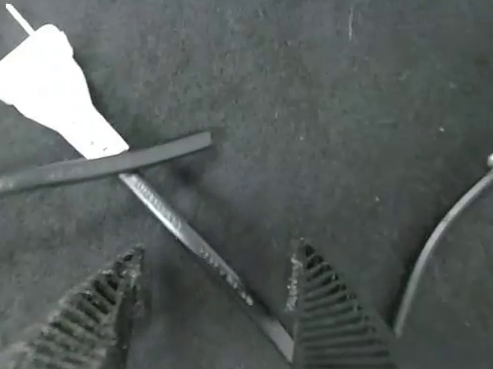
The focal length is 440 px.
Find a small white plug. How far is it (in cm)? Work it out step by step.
Location: (38, 79)
Opposite edges: (14, 106), (80, 69)
Apparent size = sqrt((80 - 14)^2 + (106 - 69)^2) = 76 px
Physical size ≈ 2.1 cm
Distance = focal length * physical size / apparent size = 440 * 2.1 / 76 = 12.2 cm
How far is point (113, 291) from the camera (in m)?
0.109
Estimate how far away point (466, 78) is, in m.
0.134
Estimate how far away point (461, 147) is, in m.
0.136
